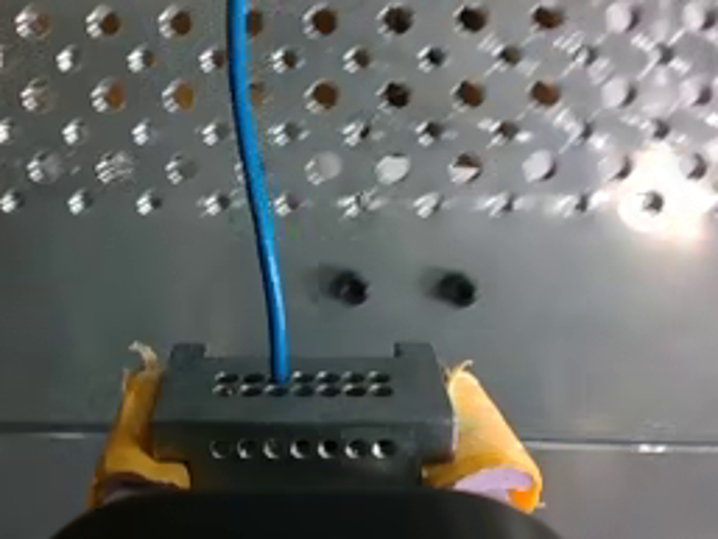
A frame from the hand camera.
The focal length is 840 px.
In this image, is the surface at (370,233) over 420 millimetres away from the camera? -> No
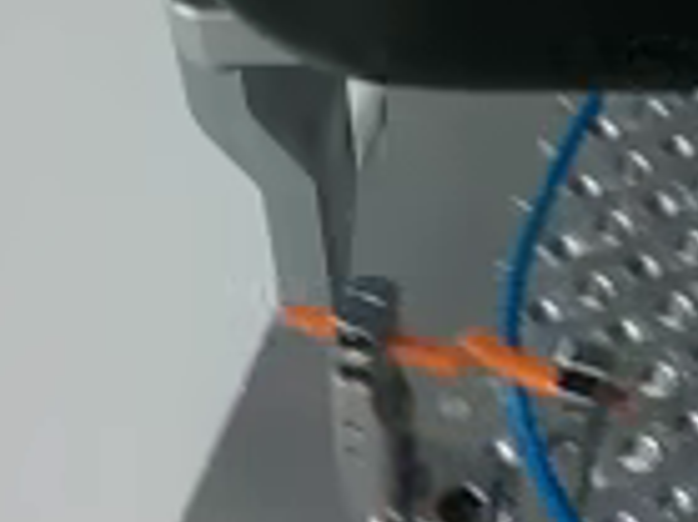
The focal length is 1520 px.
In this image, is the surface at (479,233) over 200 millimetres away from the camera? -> Yes
